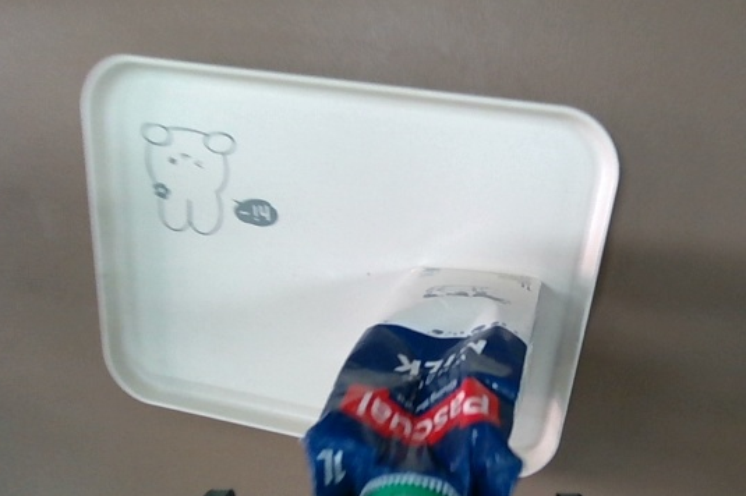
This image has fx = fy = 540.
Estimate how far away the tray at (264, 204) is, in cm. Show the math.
Real span: about 22.3 cm
Opposite edges: (301, 433), (358, 84)
Apparent span = sqrt((358 - 301)^2 + (433 - 84)^2) = 354 px
Distance = focal length * real span / apparent span = 540 * 22.3 / 354 = 34.0 cm
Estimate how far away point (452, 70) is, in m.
0.285
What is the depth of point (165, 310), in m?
0.360
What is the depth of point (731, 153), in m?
0.273
